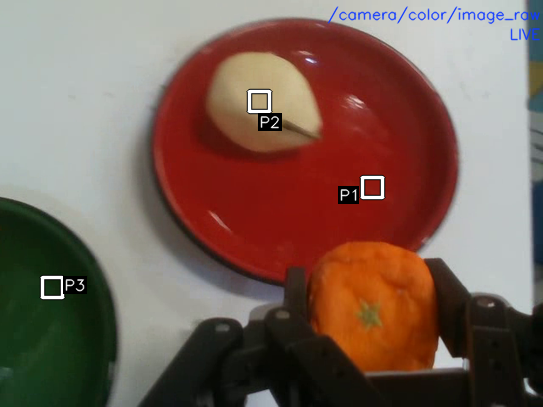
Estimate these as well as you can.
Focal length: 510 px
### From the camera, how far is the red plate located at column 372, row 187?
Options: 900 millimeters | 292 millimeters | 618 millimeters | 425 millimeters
425 millimeters

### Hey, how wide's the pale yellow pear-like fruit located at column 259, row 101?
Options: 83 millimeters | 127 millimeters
83 millimeters

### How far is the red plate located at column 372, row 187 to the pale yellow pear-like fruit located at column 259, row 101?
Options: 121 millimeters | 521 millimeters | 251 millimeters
121 millimeters

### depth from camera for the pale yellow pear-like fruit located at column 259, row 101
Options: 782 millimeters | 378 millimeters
378 millimeters

